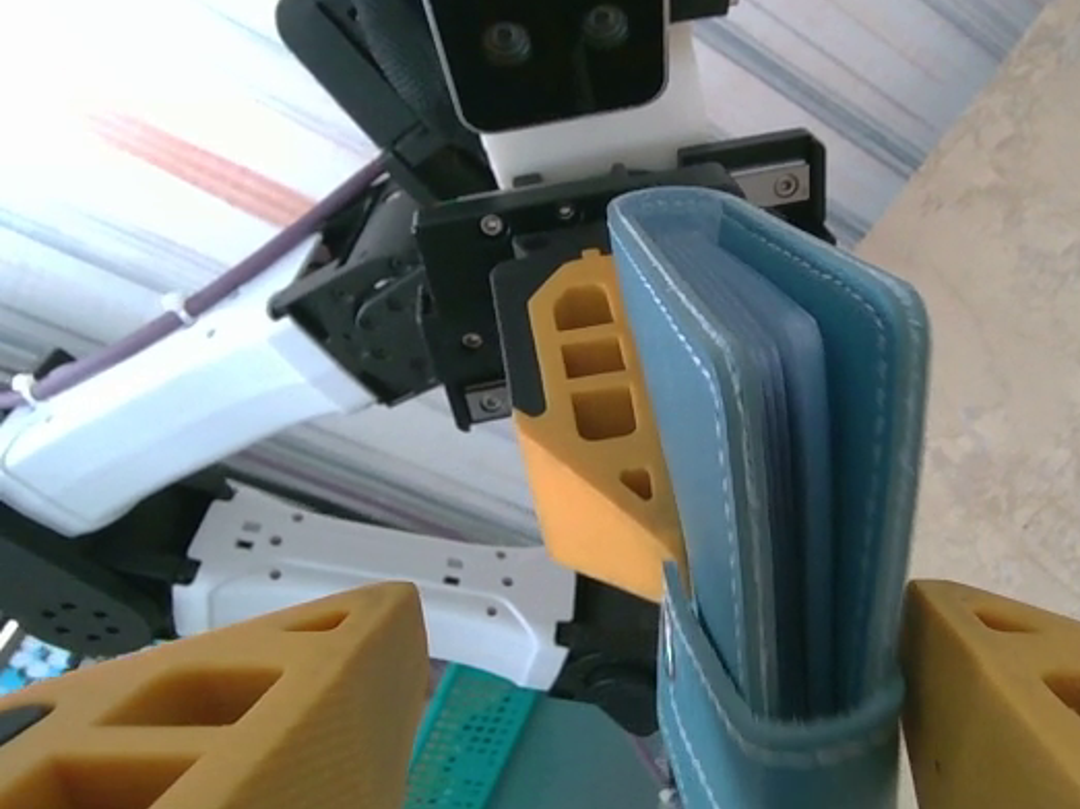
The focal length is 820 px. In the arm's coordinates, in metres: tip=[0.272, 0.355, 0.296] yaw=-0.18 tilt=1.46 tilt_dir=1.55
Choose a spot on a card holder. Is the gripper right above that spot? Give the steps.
Card holder: at (740, 752)
Going straight down, the gripper lands at: (706, 636)
Gap right in the picture ≈ 0.003 m
Gap up in the picture ≈ -0.014 m
Picture right, in the arm's axes = (cos(yaw), sin(yaw)) = (cos(-0.18), sin(-0.18)) = (0.984, -0.179)
Picture up, in the arm's axes = (-sin(yaw), cos(yaw)) = (0.179, 0.984)
Move = gap right · picture right + gap up · picture up = 0.003 · (0.984, -0.179) + (-0.014) · (0.179, 0.984) = (0.000, -0.014) m
Goal = tip + move = (0.272, 0.355) + (0.000, -0.014) = (0.272, 0.341) m
Distance to move = √(0.000² + (-0.014)²) = 0.014 m
Lined up (within 0.02 m)? 0.014 < 0.02, so yes
